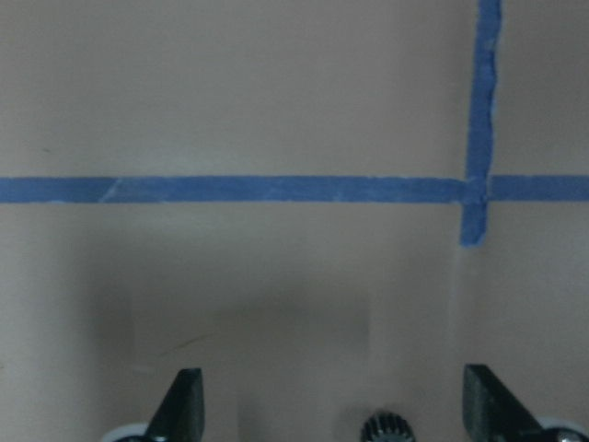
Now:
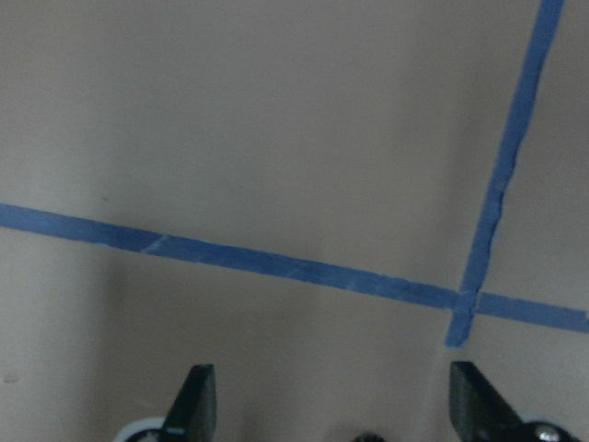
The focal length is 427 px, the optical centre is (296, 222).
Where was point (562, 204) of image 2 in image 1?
out of view
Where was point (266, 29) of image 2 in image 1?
out of view
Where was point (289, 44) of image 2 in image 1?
out of view
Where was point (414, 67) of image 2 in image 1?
out of view
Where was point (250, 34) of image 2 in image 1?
out of view
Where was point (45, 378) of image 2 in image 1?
[101, 368]
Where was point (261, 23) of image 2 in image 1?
out of view
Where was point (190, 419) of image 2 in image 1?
on the gripper
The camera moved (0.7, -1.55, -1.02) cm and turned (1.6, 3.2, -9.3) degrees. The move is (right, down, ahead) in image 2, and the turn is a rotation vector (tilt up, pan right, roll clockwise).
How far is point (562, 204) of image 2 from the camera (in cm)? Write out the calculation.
In image 1: out of view, so can't triangulate
Depth by eye ≈ 17.5 cm
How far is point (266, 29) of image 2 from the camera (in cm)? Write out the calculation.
In image 1: out of view, so can't triangulate
Depth by eye ≈ 16.6 cm
